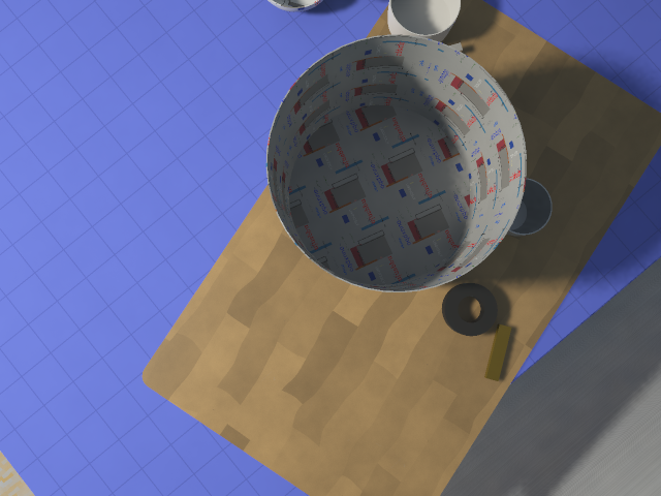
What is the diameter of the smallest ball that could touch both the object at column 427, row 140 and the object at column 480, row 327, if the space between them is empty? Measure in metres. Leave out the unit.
0.032

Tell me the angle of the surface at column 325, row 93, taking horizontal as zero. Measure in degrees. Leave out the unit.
88

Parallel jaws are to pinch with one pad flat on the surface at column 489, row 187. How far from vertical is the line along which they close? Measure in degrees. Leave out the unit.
88

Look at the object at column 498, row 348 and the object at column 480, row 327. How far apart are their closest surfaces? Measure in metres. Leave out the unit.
0.009

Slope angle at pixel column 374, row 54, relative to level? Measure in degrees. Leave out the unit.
89

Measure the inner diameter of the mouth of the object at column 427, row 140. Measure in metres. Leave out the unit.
0.237

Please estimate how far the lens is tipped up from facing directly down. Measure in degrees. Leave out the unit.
4

